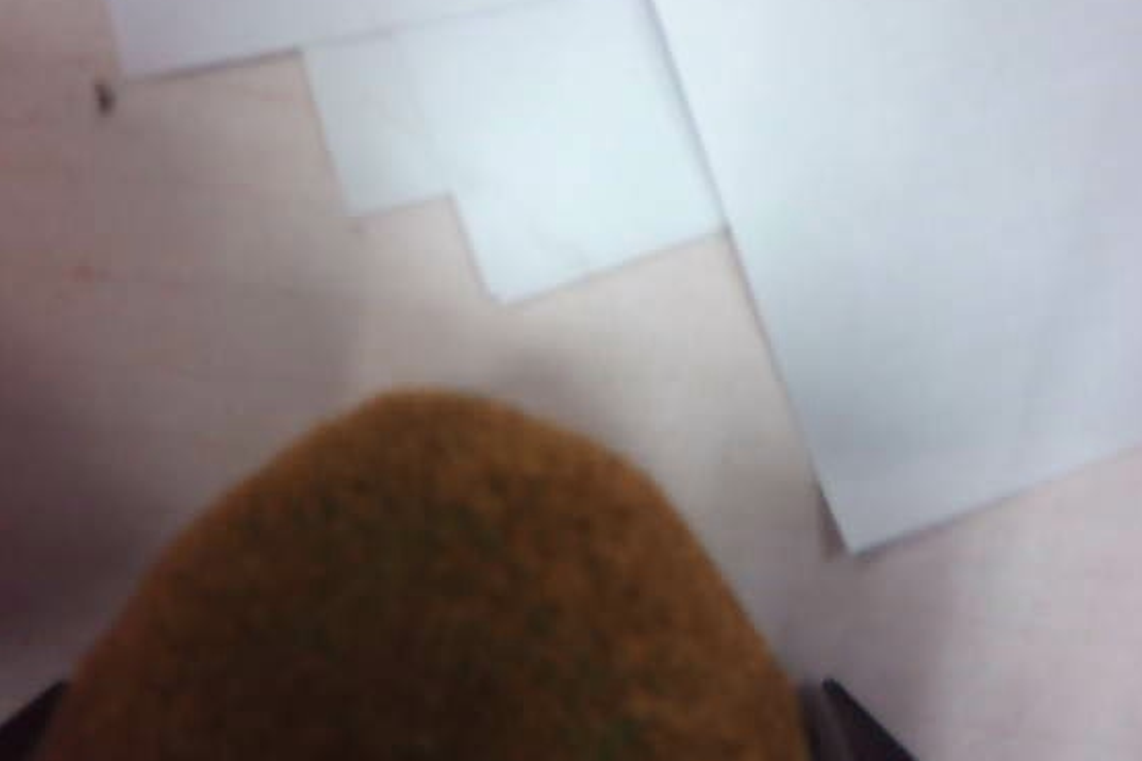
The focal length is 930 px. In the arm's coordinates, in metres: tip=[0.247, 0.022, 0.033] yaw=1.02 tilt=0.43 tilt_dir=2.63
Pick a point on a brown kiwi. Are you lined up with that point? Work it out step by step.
Brown kiwi: pixel (419, 621)
Spot straight below the gripper: (447, 694)
Gap right in the picture ~ -0.003 m
Gap up in the picture ~ 0.009 m
Picture right, in the arm's axes = (cos(yaw), sin(yaw)) = (cos(1.02), sin(1.02)) = (0.523, 0.852)
Picture up, in the arm's axes = (-sin(yaw), cos(yaw)) = (-0.852, 0.523)
Move = gap right * picture right + gap up * picture up = -0.003 * (0.523, 0.852) + 0.009 * (-0.852, 0.523) = (-0.009, 0.002) m
New position = tip + move = (0.247, 0.022) + (-0.009, 0.002) = (0.238, 0.024) m
Length of the move = sqrt((-0.009)**2 + 0.002**2) = 0.009 m
Lined up (within 0.02 m)? 0.009 < 0.02, so yes
